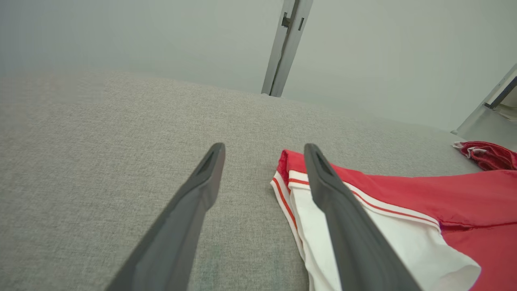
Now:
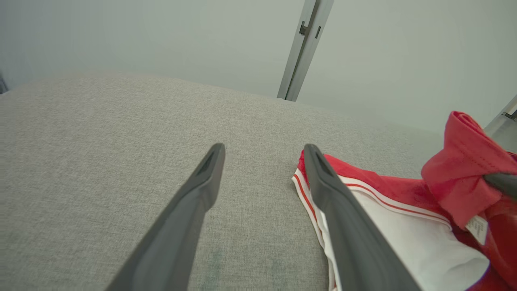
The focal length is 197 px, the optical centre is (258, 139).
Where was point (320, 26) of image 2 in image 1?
[303, 17]
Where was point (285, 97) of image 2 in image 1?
[269, 92]
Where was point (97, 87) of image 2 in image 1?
[56, 87]
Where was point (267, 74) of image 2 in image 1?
[250, 68]
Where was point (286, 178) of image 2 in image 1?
[264, 183]
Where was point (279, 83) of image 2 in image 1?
[263, 77]
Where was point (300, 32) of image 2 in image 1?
[283, 24]
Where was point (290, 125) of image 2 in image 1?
[271, 123]
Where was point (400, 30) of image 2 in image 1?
[383, 21]
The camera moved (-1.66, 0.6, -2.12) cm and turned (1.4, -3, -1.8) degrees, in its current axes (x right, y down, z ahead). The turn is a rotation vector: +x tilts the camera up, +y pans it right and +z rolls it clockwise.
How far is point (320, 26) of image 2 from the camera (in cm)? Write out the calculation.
Match in image 1: (303, 17)
Lens distortion: small
Corrected for the turn = (303, 17) rotated by (-1.4, 3, 1.8) degrees = (317, 24)
Shift in x = 317 - 320 = -3 px, too small to triangulate
Depth ≈ 59.5 cm
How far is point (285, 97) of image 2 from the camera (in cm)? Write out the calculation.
Match in image 1: (269, 92)
Lens distortion: small
Corrected for the turn = (269, 92) rotated by (-1.4, 3, 1.8) degrees = (281, 97)
Shift in x = 281 - 285 = -4 px, too small to triangulate
Depth ≈ 73.9 cm
